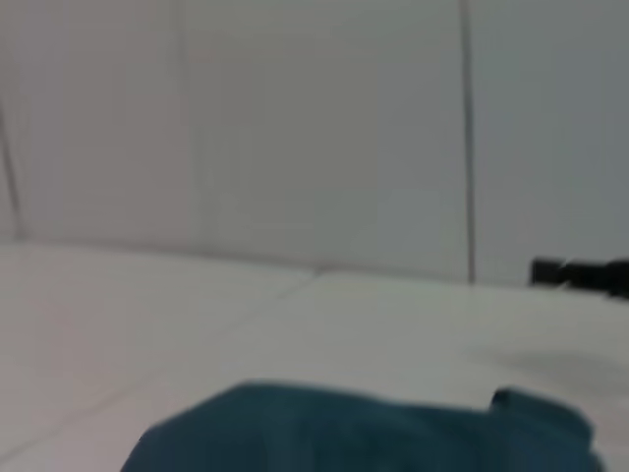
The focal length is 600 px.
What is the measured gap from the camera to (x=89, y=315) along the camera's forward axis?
62.6 cm

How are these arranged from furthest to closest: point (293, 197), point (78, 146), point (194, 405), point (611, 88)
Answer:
point (78, 146) > point (293, 197) > point (611, 88) > point (194, 405)

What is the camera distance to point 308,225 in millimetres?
806

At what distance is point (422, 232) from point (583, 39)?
26.6cm

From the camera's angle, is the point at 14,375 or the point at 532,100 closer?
the point at 14,375

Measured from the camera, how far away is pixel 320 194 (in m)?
0.784

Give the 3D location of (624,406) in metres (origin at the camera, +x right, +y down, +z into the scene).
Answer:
(0.213, 0.112, 0.408)

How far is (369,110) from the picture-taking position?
0.725 m

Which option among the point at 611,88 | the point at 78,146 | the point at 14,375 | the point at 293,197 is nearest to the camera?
the point at 14,375

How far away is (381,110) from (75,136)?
1.688 ft

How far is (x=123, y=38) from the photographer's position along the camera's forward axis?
866 mm

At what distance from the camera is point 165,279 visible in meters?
0.737

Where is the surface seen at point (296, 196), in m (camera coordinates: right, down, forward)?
(-0.016, -0.059, 0.803)

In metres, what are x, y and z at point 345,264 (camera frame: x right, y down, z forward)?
(0.048, 0.031, 0.777)

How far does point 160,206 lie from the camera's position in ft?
3.011

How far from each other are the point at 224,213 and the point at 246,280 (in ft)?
0.574

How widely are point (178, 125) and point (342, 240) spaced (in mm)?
295

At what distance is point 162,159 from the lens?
89.3 centimetres

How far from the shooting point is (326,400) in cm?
40.7

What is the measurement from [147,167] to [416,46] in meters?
0.444

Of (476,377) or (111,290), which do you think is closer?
(476,377)

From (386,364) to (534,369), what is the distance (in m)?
0.112

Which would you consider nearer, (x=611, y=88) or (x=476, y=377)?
(x=476, y=377)
